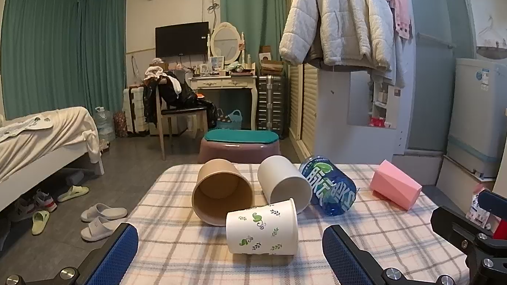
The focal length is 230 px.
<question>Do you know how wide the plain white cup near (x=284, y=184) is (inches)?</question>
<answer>2.6 in</answer>
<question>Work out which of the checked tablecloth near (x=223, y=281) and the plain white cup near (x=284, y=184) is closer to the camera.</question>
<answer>the checked tablecloth</answer>
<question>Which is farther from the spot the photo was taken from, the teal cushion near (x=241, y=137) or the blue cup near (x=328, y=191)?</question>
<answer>the teal cushion</answer>
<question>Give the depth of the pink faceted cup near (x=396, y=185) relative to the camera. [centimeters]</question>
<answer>32.7 cm</answer>
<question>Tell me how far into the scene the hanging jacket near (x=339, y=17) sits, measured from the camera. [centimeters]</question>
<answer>87.3 cm</answer>
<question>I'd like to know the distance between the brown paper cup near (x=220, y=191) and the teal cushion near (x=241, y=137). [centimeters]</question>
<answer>57.3 cm</answer>
